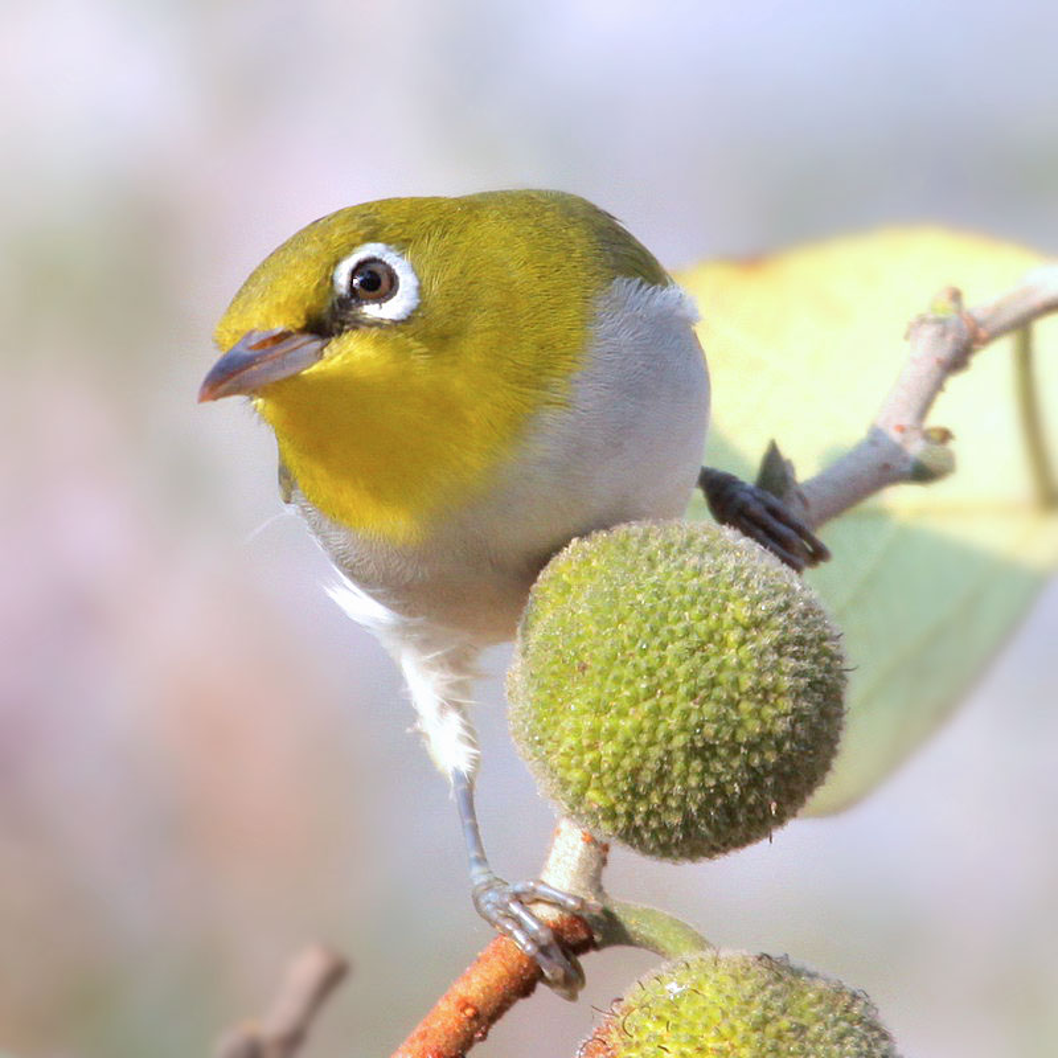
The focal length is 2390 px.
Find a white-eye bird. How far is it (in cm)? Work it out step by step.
Position in the image: (478, 435)
Endpoints: (445, 204), (564, 991)
Apparent size = sqrt((564 - 445)^2 + (991 - 204)^2) = 796 px
True size: about 5.6 cm
Distance = focal length * true size / apparent size = 2390 * 5.6 / 796 = 16.8 cm
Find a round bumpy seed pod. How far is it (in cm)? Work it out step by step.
Position in the image: (675, 687)
Endpoints: (558, 554), (788, 816)
Apparent size = sqrt((788 - 558)^2 + (816 - 554)^2) = 349 px
True size: about 2.1 cm
Distance = focal length * true size / apparent size = 2390 * 2.1 / 349 = 14.4 cm
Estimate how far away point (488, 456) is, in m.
0.164
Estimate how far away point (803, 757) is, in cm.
14.3
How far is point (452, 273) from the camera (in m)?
0.167
